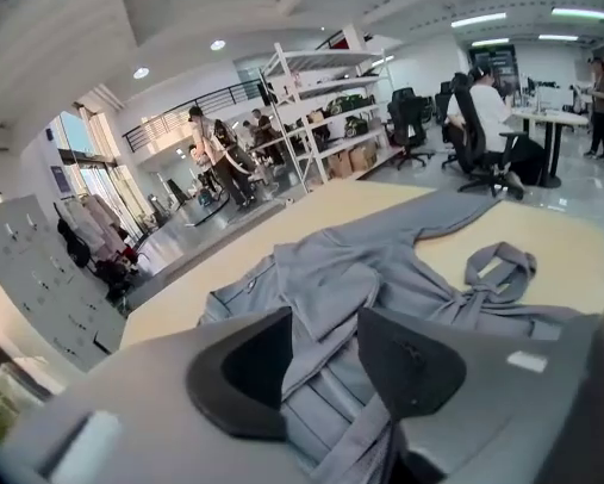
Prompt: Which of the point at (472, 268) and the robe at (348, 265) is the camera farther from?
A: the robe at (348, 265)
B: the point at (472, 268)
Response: A: the robe at (348, 265)

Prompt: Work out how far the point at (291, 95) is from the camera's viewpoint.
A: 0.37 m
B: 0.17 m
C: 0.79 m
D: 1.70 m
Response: D: 1.70 m

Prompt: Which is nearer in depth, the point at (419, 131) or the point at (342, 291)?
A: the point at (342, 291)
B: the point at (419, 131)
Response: A: the point at (342, 291)

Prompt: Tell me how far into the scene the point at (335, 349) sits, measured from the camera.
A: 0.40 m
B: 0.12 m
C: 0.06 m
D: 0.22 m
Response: D: 0.22 m

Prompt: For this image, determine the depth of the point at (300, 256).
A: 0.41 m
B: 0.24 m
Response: A: 0.41 m

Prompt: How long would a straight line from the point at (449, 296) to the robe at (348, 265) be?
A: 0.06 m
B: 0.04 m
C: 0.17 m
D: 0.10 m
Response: C: 0.17 m

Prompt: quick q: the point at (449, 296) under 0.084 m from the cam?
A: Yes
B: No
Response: B: No

